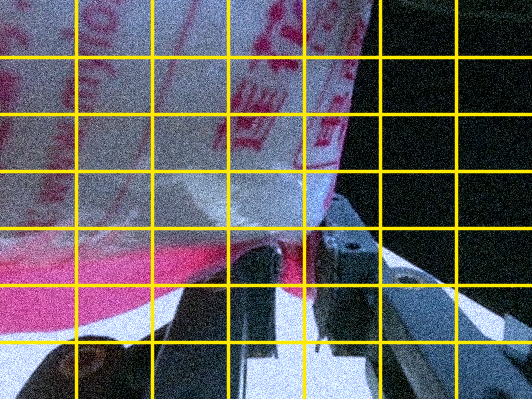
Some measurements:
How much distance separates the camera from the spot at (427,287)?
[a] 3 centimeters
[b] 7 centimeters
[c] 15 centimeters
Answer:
b
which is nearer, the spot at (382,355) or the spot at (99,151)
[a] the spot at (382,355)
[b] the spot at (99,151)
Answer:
b
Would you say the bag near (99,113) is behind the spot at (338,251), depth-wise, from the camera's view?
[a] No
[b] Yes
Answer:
a
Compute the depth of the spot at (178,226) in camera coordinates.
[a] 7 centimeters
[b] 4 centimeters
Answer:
a
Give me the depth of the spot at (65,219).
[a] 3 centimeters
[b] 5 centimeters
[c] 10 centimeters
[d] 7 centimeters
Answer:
d
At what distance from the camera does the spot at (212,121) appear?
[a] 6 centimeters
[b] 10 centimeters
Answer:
a
